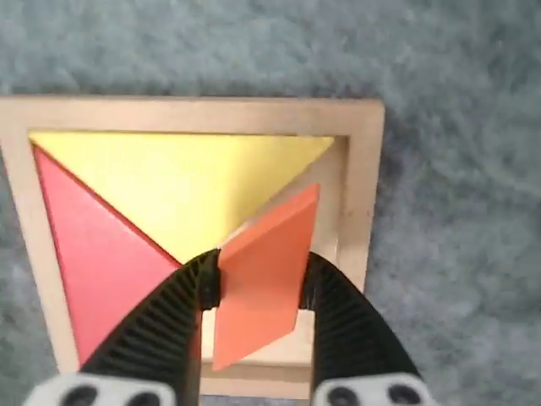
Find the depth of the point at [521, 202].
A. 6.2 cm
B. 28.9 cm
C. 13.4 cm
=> C
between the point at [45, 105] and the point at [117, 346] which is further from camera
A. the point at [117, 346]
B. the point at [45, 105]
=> B
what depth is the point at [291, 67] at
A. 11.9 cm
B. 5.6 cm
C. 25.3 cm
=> A
